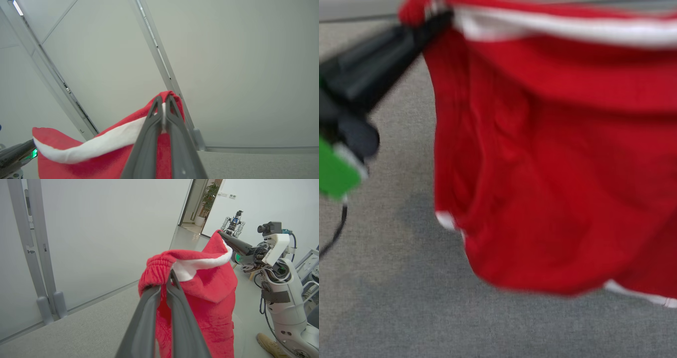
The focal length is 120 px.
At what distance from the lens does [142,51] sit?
72.2 cm

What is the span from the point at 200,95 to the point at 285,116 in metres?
0.40

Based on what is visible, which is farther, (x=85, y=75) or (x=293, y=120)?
(x=85, y=75)

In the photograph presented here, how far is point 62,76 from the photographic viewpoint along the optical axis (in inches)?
46.03

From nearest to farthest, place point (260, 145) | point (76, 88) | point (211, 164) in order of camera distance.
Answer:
point (211, 164)
point (260, 145)
point (76, 88)

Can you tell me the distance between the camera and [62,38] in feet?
3.13

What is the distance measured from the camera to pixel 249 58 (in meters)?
0.52

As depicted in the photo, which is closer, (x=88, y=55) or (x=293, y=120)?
(x=293, y=120)

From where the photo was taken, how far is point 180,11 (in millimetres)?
562

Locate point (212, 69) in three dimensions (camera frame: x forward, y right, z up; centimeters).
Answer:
(60.7, 26.4, 9.7)

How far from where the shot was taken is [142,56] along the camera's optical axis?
29.06 inches

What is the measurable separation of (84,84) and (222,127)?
3.681 feet

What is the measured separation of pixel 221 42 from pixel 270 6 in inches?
7.92

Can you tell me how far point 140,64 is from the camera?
2.516 feet

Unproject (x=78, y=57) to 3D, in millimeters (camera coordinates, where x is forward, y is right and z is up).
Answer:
(965, -637, 254)

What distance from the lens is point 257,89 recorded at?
0.56 meters

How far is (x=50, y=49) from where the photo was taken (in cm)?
107.7

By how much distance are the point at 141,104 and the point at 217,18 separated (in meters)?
0.69

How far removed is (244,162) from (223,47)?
1.492 feet

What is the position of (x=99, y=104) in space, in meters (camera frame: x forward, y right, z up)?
(1.121, -0.540, -0.146)

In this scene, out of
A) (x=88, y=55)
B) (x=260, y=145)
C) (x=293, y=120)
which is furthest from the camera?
(x=88, y=55)

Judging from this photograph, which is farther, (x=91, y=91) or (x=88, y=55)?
(x=91, y=91)

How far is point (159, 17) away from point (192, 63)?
11.15 inches
